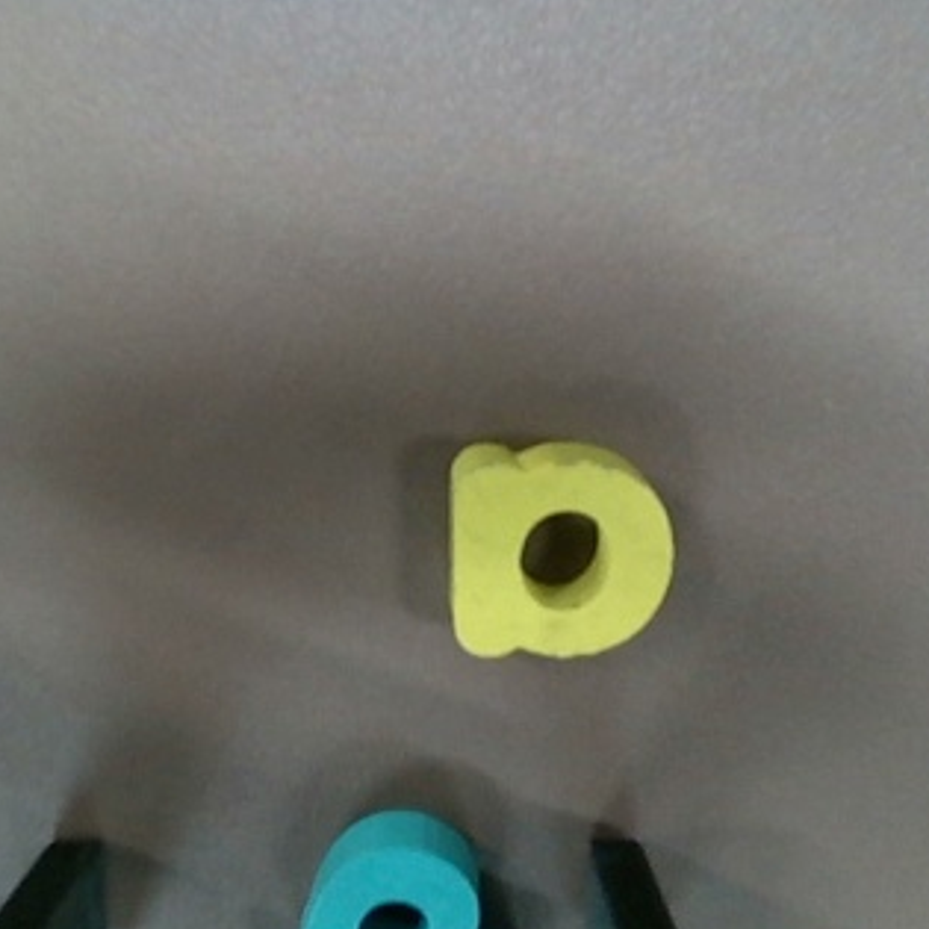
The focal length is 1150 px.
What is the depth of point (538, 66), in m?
0.120
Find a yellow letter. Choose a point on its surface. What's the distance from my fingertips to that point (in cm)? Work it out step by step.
Where the fingertips would meet: at (344, 890), depth ≈ 16.4 cm
Yellow letter: at (561, 496), depth ≈ 12.7 cm
Forward = object depth - fingertip depth = 12.7 - 16.4 = -3.7 cm
Right of the fingertips ≈ 2.7 cm
Down from the fingertips ≈ -5.8 cm
Total distance = √(forward² + right² + down²) = √((-3.7)² + 2.7² + (-5.8)²) = 7.4 cm
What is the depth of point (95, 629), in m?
0.140
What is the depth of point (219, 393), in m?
0.130
